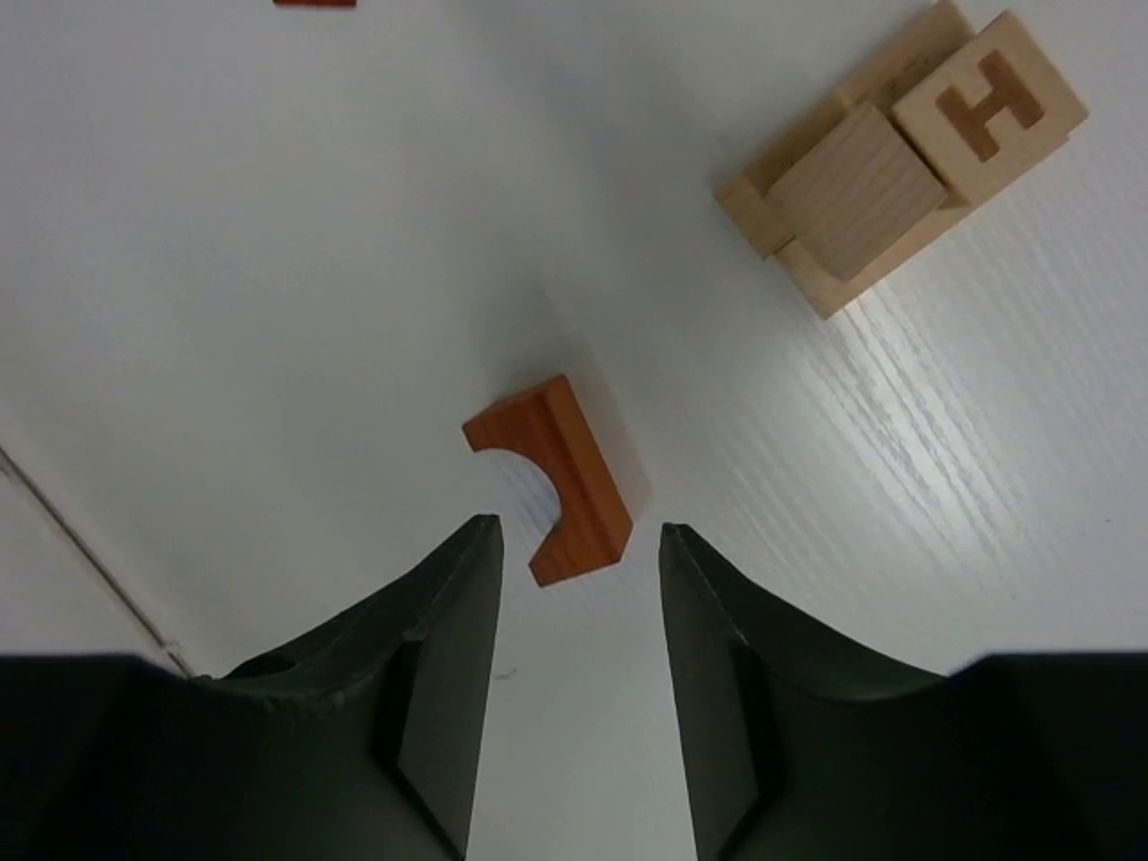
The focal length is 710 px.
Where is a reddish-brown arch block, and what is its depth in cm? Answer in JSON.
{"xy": [540, 426], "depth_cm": 21.4}
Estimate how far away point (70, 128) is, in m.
0.252
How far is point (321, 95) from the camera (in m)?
0.230
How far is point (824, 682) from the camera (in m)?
0.067
